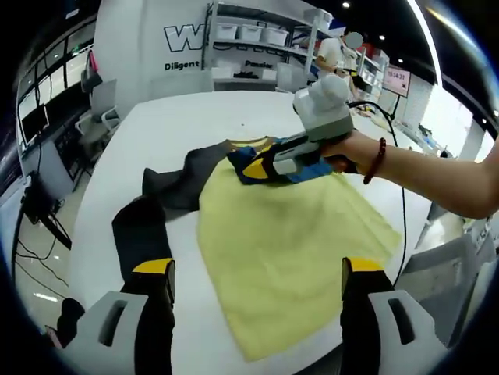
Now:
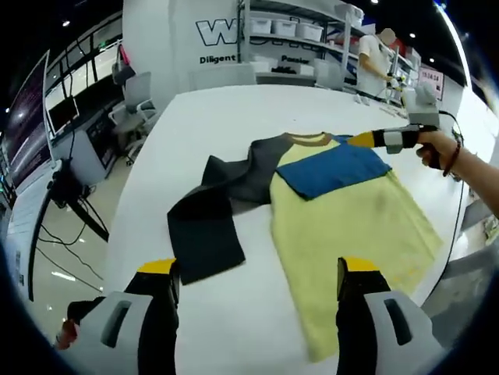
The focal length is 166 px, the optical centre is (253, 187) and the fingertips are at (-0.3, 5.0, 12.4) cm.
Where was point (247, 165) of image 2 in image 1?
[179, 174]
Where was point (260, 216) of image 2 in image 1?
[189, 222]
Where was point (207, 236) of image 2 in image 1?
[144, 242]
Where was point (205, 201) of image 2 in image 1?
[141, 210]
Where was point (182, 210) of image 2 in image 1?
[123, 219]
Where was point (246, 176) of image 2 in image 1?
[180, 185]
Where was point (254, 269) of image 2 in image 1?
[183, 272]
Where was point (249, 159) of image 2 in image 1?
[184, 169]
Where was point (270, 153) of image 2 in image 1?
[206, 161]
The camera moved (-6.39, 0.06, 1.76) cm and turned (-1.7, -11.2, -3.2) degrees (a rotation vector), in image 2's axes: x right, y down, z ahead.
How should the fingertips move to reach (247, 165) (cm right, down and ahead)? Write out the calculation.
In image 1: (179, 174)
Lens distortion: too large to triangulate
Estimated depth: about 27.0 cm
Right of the camera = (x - centre x) * depth / focal length = (247 - 253) * 27.0 / 166 = -1.0 cm
Down from the camera = (y - centre y) * depth / focal length = (165 - 187) * 27.0 / 166 = -3.6 cm
Offset = (right, down, depth) - fingertips = (-1.0, -3.6, 27.0) - (-0.3, 5.0, 12.4) = (-0.7, -8.6, 14.6) cm
Between the fingers? no
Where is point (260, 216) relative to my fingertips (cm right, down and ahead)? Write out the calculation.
In image 1: (189, 222)
Lens distortion: too large to triangulate
Estimated depth: about 24.1 cm
Right of the camera = (x - centre x) * depth / focal length = (260 - 253) * 24.1 / 166 = 1.0 cm
Down from the camera = (y - centre y) * depth / focal length = (216 - 187) * 24.1 / 166 = 4.2 cm
Offset = (right, down, depth) - fingertips = (1.0, 4.2, 24.1) - (-0.3, 5.0, 12.4) = (1.3, -0.8, 11.7) cm
Between the fingers? no
